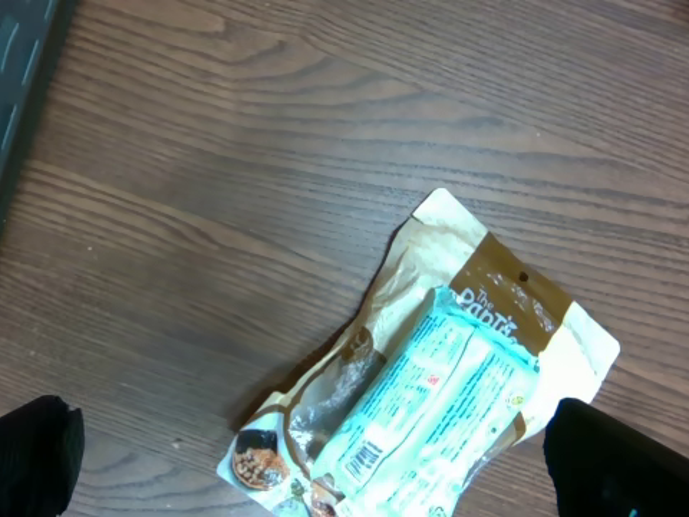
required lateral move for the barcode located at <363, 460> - Right
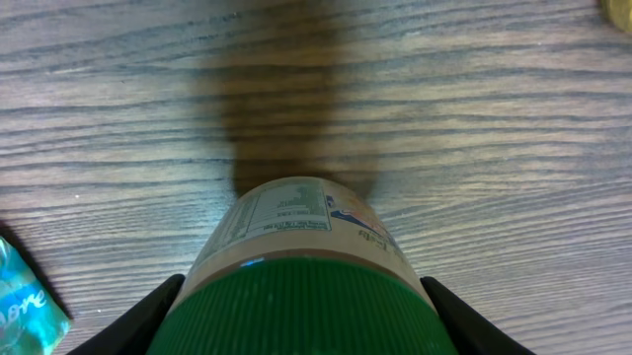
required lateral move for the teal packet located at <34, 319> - Left
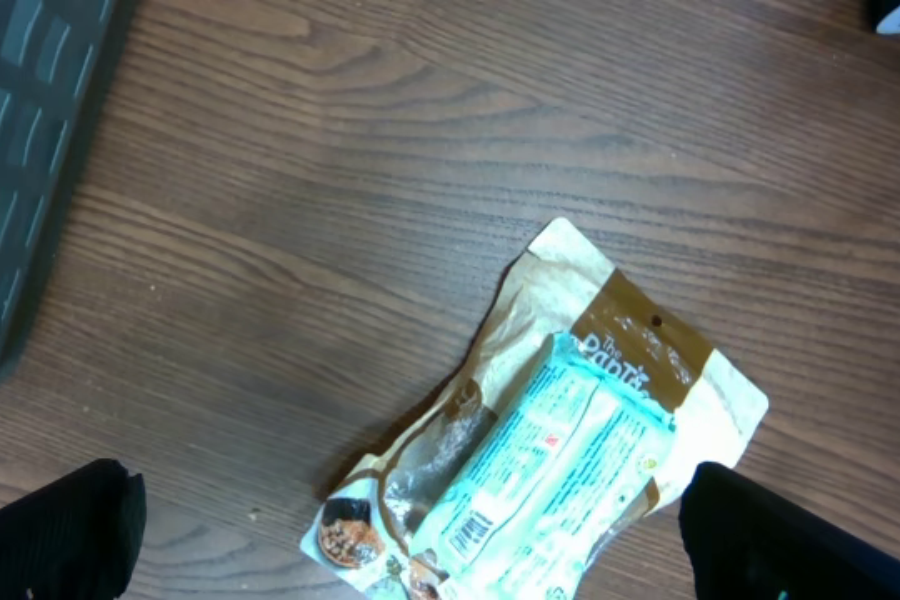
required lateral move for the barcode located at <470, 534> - Right
